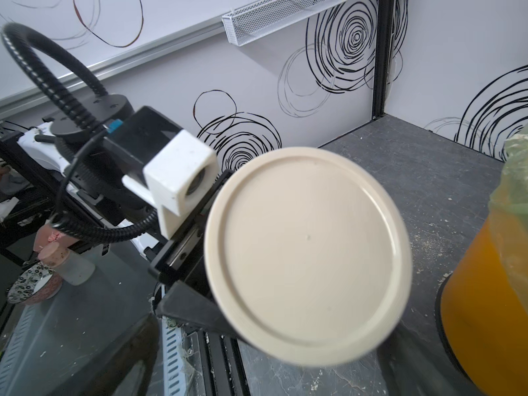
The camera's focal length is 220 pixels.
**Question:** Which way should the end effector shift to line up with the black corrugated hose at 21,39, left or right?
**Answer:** Left

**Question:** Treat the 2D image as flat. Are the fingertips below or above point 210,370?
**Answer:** Above

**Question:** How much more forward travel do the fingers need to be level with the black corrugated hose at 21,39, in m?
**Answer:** 0.064 metres

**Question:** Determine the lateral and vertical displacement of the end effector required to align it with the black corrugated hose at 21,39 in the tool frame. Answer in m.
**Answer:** Left: 0.121 metres and up: 0.104 metres

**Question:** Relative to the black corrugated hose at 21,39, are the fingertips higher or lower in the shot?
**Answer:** Lower

